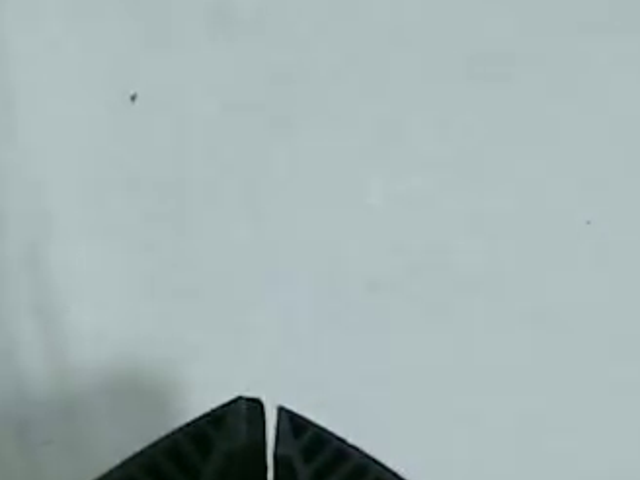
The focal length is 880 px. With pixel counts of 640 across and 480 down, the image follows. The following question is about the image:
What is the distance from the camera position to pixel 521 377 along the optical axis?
0.517 ft

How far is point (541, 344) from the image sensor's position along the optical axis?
0.16m

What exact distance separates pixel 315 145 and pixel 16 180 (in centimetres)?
4.6

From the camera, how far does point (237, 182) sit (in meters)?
0.14

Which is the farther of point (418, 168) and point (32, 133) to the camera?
point (418, 168)

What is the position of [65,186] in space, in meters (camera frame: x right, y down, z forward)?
(-0.037, -0.008, 0.127)

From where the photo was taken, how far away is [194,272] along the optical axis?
5.25 inches

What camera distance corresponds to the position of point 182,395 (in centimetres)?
13.2

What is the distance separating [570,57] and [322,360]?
0.238 ft

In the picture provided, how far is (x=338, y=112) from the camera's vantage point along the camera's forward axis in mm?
145

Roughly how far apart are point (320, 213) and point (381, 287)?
1.6 centimetres

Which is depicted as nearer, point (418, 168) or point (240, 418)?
point (240, 418)

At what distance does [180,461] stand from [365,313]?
4.4 centimetres

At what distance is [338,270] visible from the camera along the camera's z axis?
143mm

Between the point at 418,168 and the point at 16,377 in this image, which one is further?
the point at 418,168

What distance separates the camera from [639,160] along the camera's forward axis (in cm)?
17.0

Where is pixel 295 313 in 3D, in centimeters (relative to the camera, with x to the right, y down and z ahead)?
(-0.4, 1.2, 14.0)

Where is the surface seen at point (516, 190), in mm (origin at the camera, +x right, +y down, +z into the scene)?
(34, -9, 159)

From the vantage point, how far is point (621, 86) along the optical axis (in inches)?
6.66
